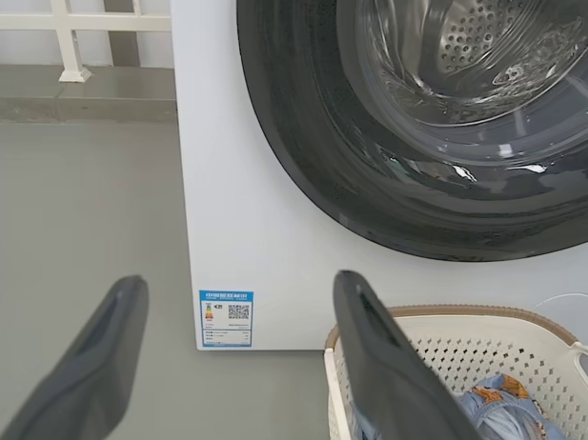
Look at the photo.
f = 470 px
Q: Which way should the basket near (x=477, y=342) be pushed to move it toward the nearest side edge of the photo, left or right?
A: Right.
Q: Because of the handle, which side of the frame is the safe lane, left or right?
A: Left.
